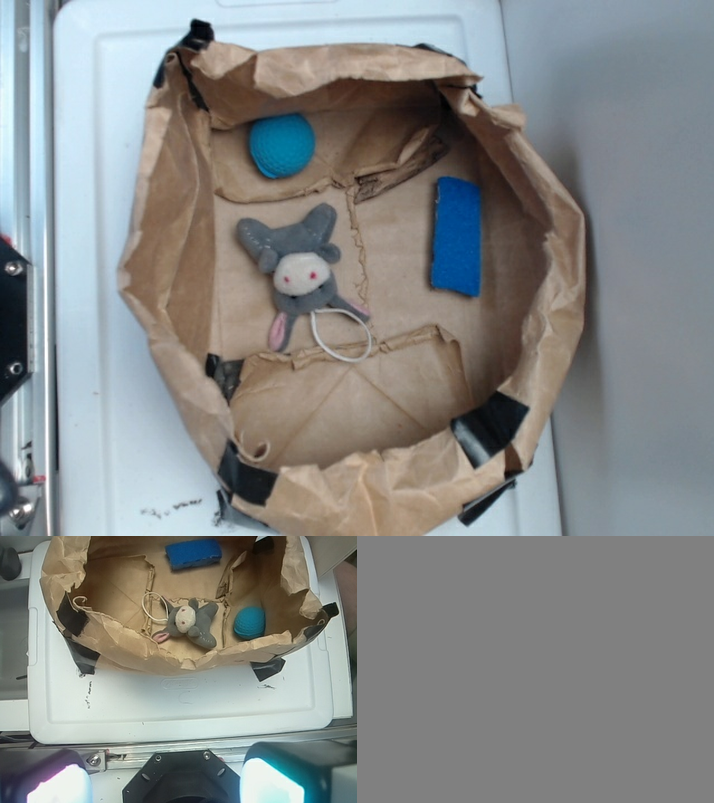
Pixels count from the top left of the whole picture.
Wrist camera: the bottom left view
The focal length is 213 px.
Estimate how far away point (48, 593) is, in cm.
18.0
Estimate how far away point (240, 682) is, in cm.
27.8
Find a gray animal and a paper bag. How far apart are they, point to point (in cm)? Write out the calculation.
Gray animal: pixel (190, 622), depth ≈ 24.8 cm
Paper bag: pixel (122, 647), depth ≈ 15.9 cm
Difference across the image ≈ 8.0 cm
Depth difference = 24.8 − 15.9 = 8.9 cm
Total distance = √(difference across the image² + depth difference²) = √(8.0² + 8.9²) = 12.0 cm
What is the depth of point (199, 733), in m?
0.27
